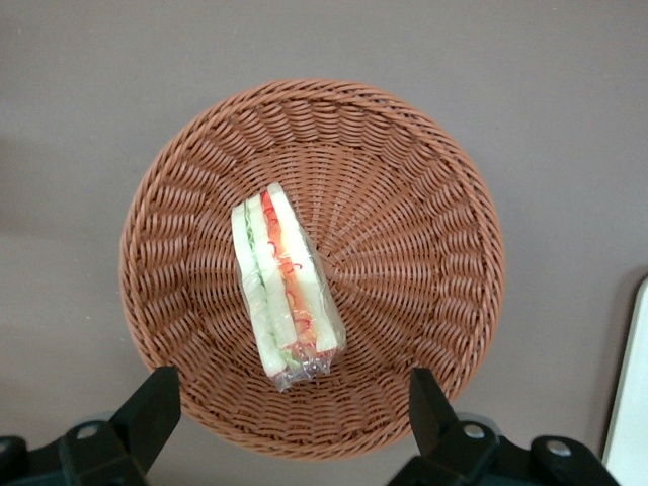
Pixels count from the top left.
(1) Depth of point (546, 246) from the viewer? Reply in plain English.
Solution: I'd estimate 35.1 centimeters.
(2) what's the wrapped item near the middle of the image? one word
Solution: Sandwich
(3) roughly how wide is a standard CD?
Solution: About 12 cm
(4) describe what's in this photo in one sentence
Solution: A plastic-wrapped sandwich sits in a round brown wicker basket on a grey surface, with black gripper fingers at the bottom and part of a white object at the right edge.
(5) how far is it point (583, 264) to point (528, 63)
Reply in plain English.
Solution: It comes to 18.5 centimeters.
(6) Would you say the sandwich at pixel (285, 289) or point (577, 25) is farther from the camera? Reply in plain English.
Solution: My answer is point (577, 25).
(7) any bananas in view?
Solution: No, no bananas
